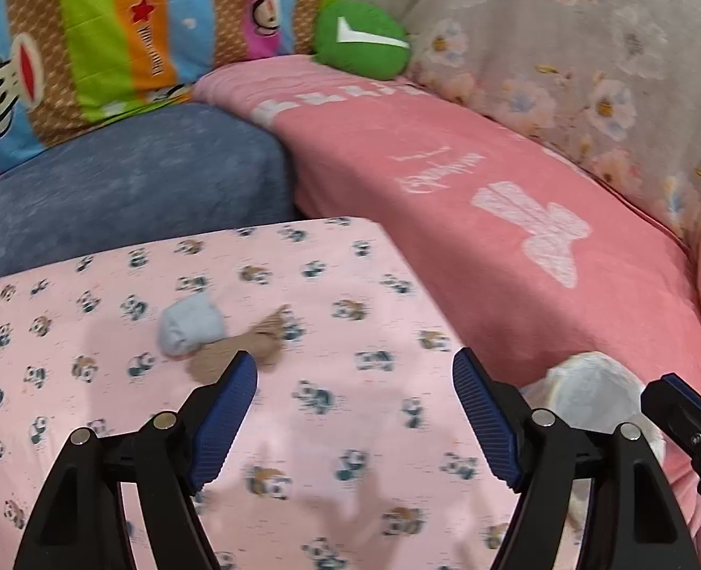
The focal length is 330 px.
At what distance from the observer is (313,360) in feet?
1.02

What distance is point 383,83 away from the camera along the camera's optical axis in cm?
90.1

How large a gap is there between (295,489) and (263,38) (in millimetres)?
1056

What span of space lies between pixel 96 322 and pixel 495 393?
0.37 metres

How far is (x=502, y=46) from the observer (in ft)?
2.32

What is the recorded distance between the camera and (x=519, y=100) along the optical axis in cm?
78.9

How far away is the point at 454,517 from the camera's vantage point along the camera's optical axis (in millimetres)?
224

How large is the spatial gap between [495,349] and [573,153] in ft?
2.40

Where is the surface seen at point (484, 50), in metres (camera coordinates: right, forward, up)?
(0.414, 0.756, 0.716)

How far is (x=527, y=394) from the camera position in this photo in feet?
1.22

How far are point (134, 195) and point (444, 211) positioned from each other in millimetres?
501

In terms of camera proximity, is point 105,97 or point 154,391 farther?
point 105,97

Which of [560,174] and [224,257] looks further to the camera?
[560,174]

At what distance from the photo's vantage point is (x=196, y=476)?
0.06m

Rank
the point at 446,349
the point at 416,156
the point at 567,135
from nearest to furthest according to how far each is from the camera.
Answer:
the point at 446,349, the point at 416,156, the point at 567,135

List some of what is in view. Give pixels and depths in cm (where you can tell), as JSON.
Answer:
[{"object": "green round cushion", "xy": [362, 39], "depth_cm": 86.3}, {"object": "crumpled pale blue wad", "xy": [191, 325], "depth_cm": 26.6}, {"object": "striped monkey-print pillow", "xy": [82, 24]}, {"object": "crumpled brown paper scrap", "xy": [217, 355], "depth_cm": 25.6}, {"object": "blue cushion", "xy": [135, 189], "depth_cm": 45.0}, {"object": "pink blanket", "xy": [508, 216], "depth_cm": 48.0}]

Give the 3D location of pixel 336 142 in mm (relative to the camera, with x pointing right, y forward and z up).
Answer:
(-25, 549, 254)

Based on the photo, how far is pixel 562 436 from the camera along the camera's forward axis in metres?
0.07
